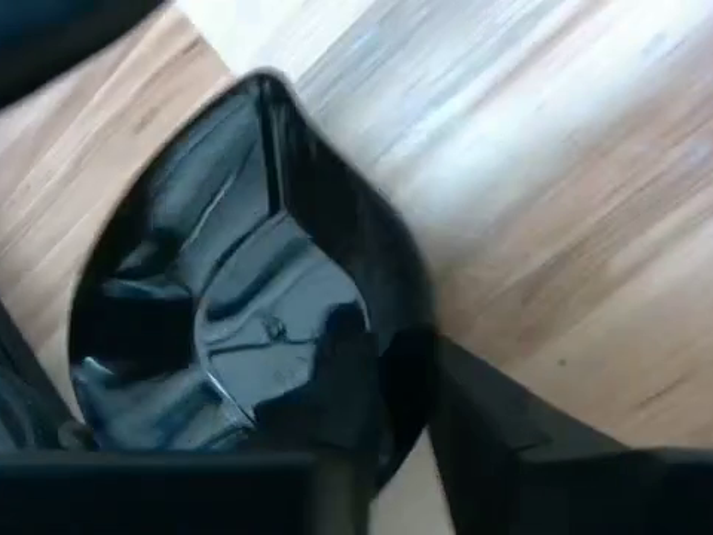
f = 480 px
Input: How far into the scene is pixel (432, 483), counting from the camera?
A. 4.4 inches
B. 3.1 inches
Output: A.
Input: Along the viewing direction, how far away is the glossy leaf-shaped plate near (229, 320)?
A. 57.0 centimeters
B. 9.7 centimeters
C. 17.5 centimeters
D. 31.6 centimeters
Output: B.
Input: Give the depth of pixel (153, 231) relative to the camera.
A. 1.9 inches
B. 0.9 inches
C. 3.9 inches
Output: C.
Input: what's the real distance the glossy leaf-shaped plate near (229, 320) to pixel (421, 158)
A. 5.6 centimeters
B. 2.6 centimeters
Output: A.
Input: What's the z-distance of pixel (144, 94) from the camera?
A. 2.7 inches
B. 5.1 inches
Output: B.
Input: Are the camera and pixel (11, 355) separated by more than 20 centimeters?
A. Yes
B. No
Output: B.
